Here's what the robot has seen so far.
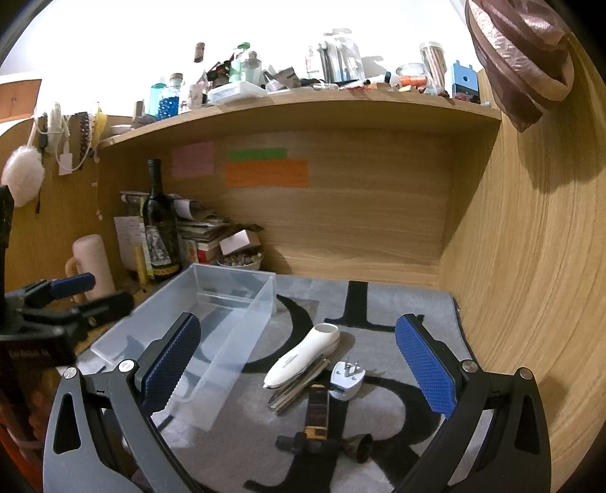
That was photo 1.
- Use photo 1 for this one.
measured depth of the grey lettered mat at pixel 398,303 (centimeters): 41
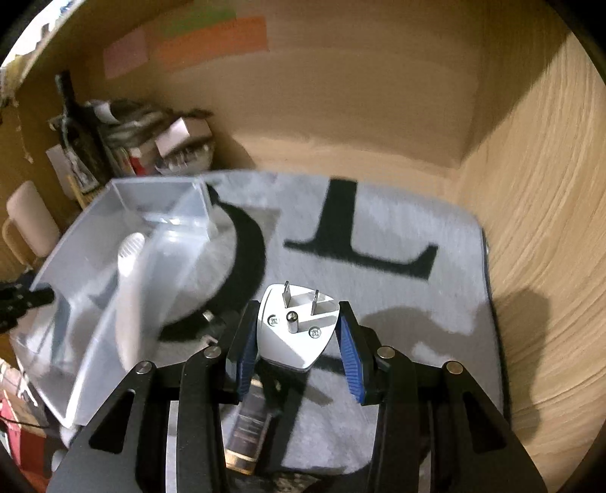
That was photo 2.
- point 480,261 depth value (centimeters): 21
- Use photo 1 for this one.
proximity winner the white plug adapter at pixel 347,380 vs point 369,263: white plug adapter at pixel 347,380
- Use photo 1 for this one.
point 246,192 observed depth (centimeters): 55
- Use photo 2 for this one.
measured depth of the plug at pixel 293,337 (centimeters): 10
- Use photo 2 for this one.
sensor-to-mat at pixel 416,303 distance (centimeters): 20
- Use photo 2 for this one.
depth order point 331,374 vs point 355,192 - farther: point 355,192
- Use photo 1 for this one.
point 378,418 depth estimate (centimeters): 20
